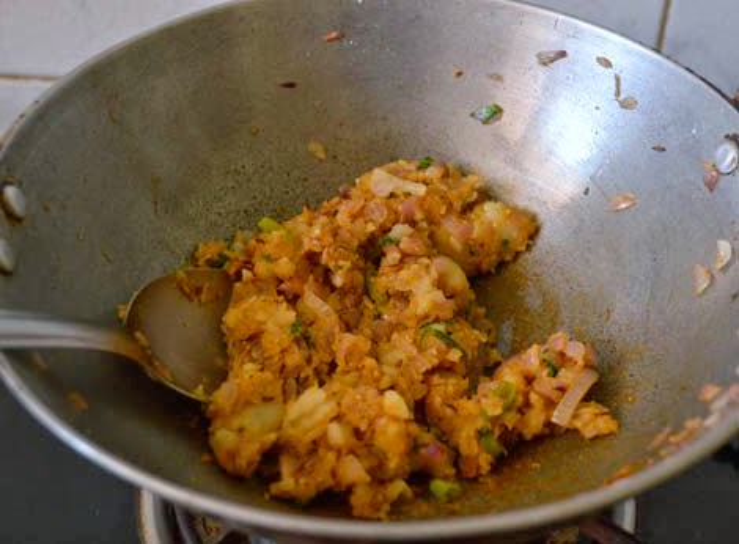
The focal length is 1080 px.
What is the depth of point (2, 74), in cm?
46.9
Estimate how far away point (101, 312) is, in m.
0.367
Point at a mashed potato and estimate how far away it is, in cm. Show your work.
Pixel: (384, 346)
Edges: (230, 362), (588, 346)
Size in the image = sqrt((588 - 230)**2 + (362 - 346)**2) = 358 px
True size ~ 12.7 cm
Depth = focal length * true size / size in the image = 1080 * 12.7 / 358 = 38.3 cm
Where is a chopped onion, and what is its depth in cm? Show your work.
Pixel: (574, 396)
Edges: (555, 422), (593, 370)
Size in the image = sqrt((593 - 555)**2 + (422 - 370)**2) = 64 px
True size ~ 2.2 cm
Depth = focal length * true size / size in the image = 1080 * 2.2 / 64 = 37.1 cm
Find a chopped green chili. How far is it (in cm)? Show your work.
Pixel: (441, 335)
Edges: (423, 326), (466, 351)
Size in the image = sqrt((466 - 423)**2 + (351 - 326)**2) = 50 px
True size ~ 1.8 cm
Depth = focal length * true size / size in the image = 1080 * 1.8 / 50 = 38.9 cm
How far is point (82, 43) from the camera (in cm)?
45.3
